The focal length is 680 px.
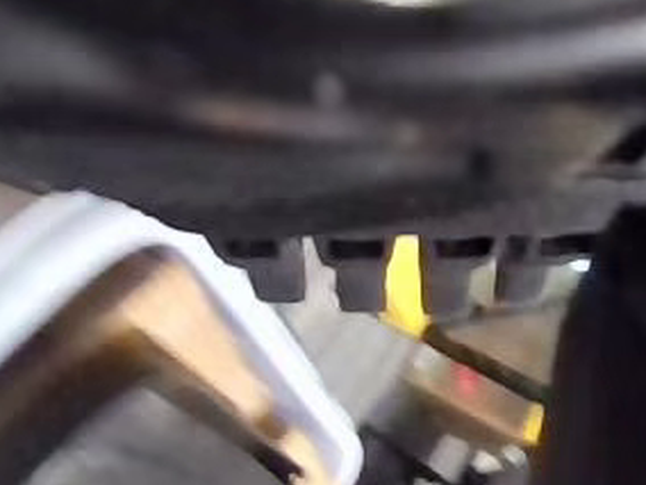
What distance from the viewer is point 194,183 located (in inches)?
2.53

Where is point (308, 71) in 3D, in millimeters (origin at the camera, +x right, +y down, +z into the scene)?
(-1, -12, 51)

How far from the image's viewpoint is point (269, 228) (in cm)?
7.9

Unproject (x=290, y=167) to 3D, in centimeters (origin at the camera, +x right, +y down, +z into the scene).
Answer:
(-0.3, -0.6, 5.9)

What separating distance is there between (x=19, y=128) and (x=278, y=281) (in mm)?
65

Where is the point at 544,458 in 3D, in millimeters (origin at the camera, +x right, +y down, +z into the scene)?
(24, 23, 69)

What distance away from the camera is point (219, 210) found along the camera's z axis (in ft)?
0.237

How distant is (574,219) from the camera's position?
8.1cm

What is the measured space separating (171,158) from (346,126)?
16 millimetres

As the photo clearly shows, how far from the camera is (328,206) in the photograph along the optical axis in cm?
6.8

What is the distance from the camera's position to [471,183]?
62mm

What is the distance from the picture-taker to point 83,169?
0.211ft

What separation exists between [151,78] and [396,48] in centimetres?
1.8

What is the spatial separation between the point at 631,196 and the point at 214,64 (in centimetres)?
4.1

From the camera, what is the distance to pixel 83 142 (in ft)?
0.194

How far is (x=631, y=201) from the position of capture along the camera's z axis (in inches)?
2.53
